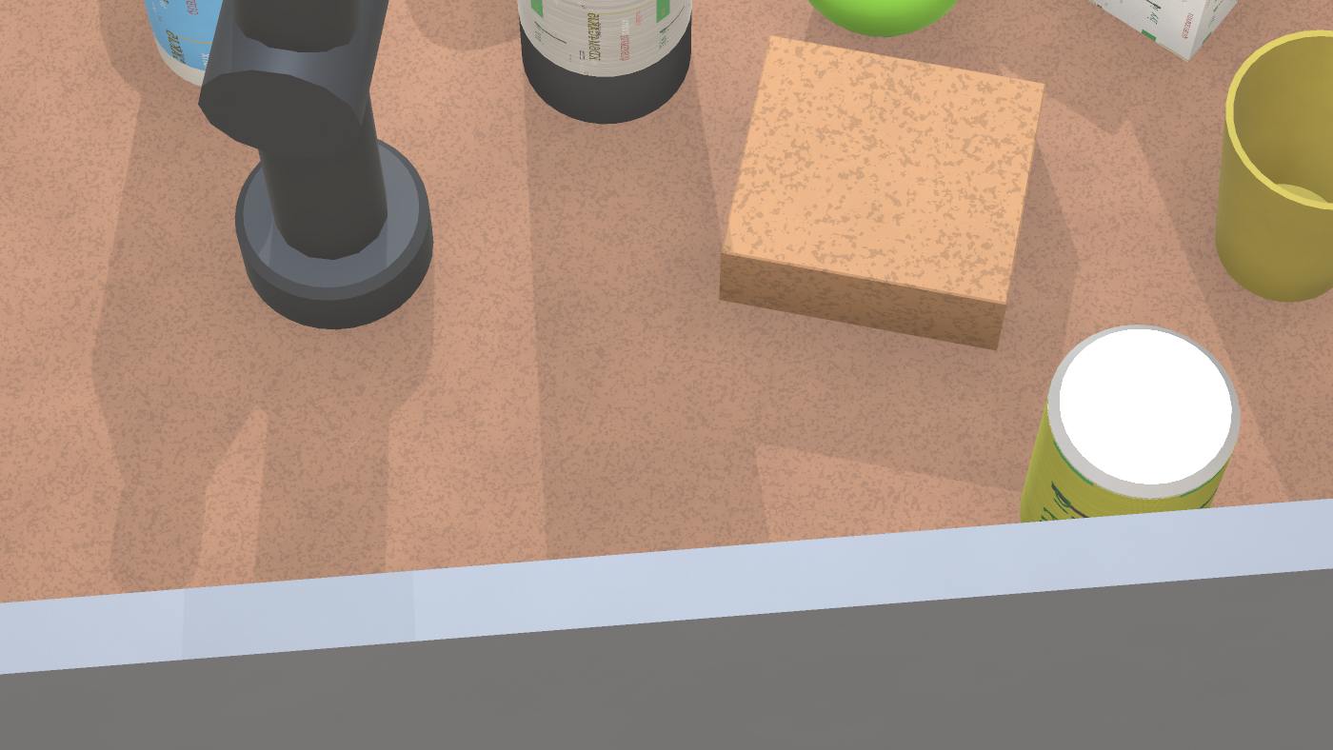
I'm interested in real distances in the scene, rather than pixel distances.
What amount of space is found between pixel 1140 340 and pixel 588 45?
275 millimetres

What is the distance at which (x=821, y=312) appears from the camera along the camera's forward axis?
4.270ft

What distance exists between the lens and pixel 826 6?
1.333 m

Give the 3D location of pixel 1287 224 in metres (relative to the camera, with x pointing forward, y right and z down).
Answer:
(1.236, 0.252, -0.061)

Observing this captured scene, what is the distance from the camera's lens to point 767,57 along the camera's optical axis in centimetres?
131.3

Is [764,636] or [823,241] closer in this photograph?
[764,636]

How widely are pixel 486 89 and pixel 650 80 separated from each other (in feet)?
0.261

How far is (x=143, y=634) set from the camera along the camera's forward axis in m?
0.797

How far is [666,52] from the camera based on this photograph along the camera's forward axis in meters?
1.318

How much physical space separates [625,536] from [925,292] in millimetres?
161

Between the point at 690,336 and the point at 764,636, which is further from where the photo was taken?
the point at 690,336

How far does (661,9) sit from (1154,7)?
22.8 centimetres

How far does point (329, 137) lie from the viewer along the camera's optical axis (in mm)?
1165

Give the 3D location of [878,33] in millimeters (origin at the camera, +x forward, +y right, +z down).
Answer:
(1340, 93, -150)

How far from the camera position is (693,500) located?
50.00 inches

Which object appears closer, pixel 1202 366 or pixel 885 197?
pixel 1202 366

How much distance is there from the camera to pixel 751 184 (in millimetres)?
1286

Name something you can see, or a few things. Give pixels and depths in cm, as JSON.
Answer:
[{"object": "box", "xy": [882, 192], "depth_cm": 128.4}]
